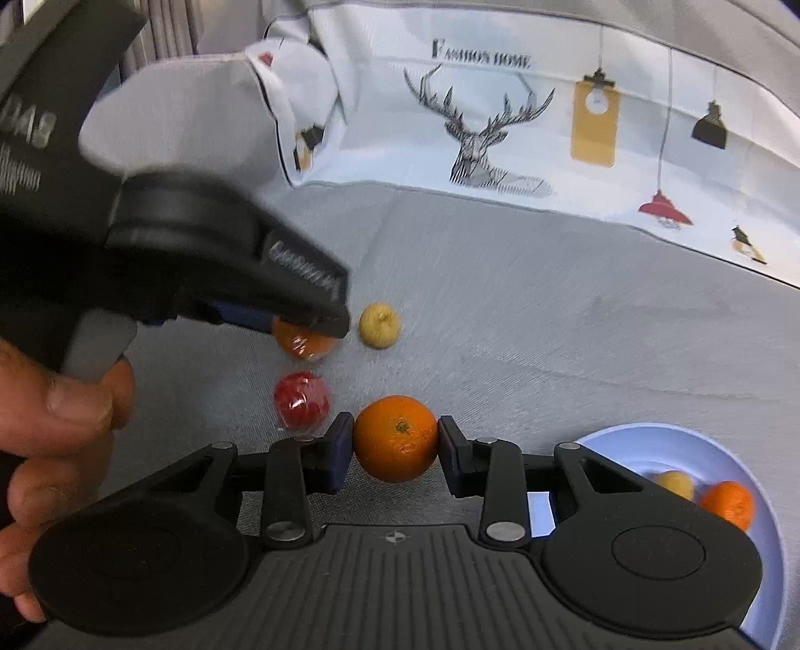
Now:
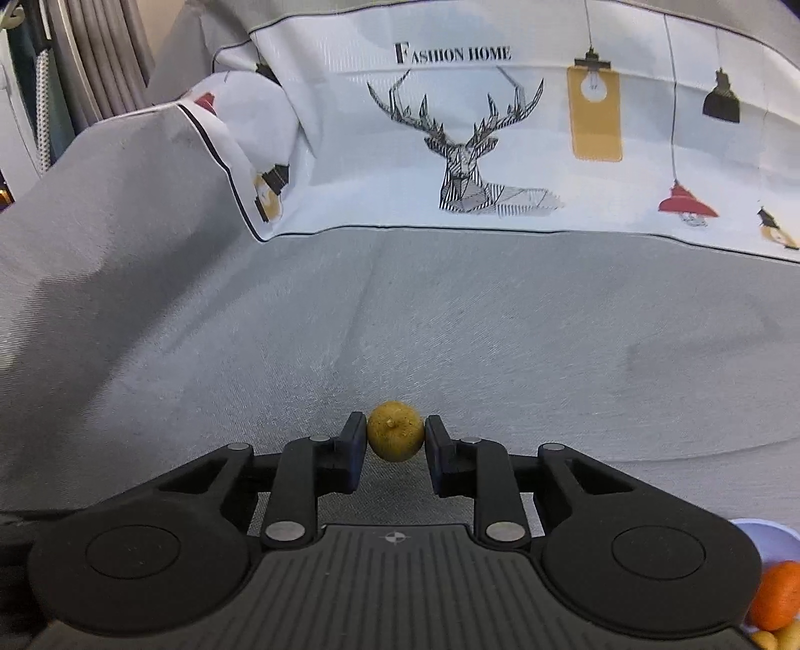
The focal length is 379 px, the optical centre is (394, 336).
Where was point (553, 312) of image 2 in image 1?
[531, 266]
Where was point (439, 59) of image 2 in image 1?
[468, 58]
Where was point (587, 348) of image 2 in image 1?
[555, 294]
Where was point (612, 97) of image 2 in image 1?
[612, 112]
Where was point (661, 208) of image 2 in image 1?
[641, 209]
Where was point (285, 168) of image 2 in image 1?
[321, 130]
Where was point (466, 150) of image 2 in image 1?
[479, 138]
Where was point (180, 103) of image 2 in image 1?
[246, 57]
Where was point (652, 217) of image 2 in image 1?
[631, 214]
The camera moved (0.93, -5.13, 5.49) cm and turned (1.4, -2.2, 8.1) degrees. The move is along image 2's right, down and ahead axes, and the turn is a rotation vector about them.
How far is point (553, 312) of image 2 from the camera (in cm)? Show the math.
Same point in image 1: (531, 266)
Lens distortion: too large to triangulate
Estimated depth ≈ 24.0 cm
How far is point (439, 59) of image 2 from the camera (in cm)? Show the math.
Same point in image 1: (468, 58)
Lens distortion: too large to triangulate
Estimated depth ≈ 33.1 cm
